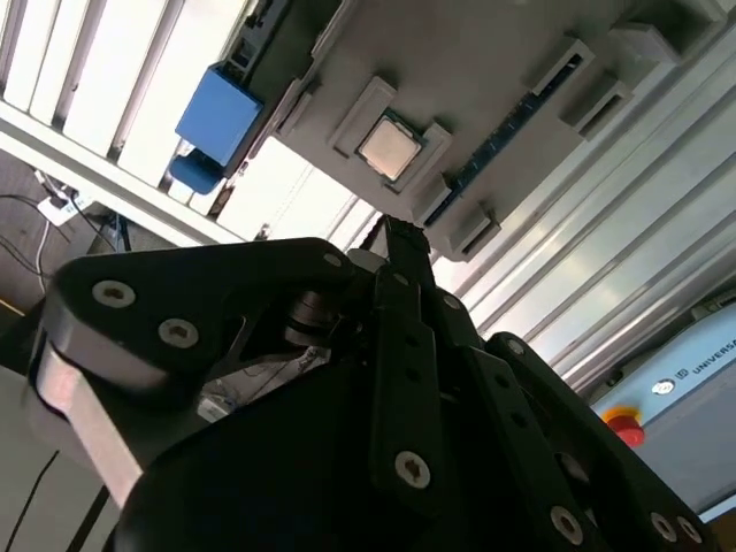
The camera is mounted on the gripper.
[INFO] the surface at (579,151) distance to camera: 31.7 centimeters
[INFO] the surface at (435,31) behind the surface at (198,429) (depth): 20.1 centimeters
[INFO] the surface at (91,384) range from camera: 6.8 centimeters
